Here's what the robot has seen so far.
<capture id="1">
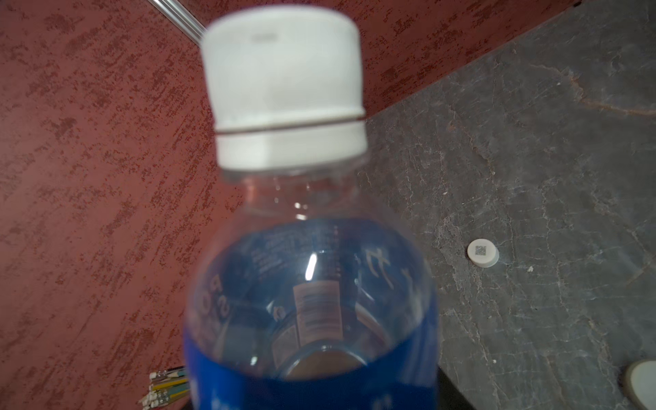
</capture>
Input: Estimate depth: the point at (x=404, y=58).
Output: ~54.7 cm
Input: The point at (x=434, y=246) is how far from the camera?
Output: ~32.7 cm
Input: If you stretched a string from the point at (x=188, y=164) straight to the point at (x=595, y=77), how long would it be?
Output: ~71.1 cm
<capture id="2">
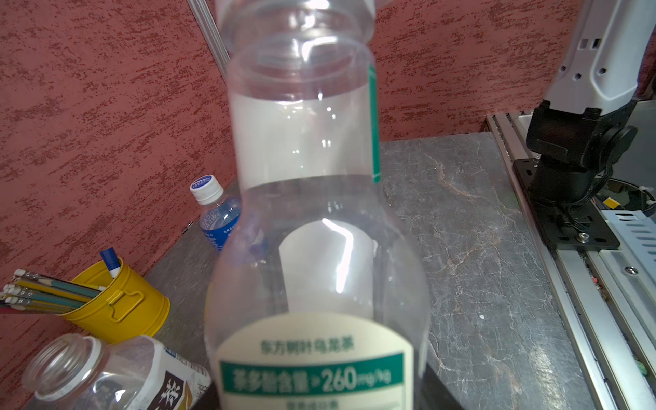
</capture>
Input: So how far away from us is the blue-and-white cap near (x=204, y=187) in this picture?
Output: ~26.7 cm
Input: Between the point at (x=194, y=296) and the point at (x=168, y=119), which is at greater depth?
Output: the point at (x=168, y=119)
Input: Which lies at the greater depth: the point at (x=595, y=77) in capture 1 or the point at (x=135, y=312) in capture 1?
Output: the point at (x=135, y=312) in capture 1
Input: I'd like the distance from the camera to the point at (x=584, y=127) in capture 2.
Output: ~25.9 cm
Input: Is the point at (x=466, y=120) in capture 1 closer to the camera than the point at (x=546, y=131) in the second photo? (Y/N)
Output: N
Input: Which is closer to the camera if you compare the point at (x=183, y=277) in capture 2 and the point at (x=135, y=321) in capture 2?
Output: the point at (x=135, y=321) in capture 2
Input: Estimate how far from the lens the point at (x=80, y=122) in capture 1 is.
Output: ~42.3 cm
